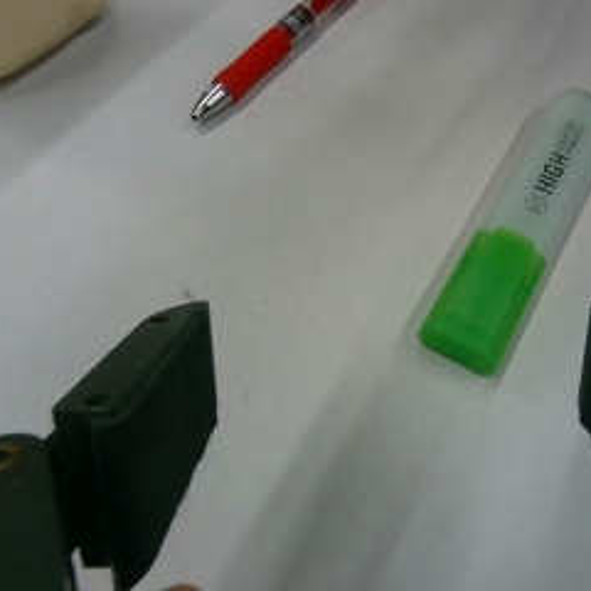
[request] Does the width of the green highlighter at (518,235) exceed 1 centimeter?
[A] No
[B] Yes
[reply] [B]
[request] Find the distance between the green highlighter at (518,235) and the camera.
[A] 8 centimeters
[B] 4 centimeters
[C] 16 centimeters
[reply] [C]
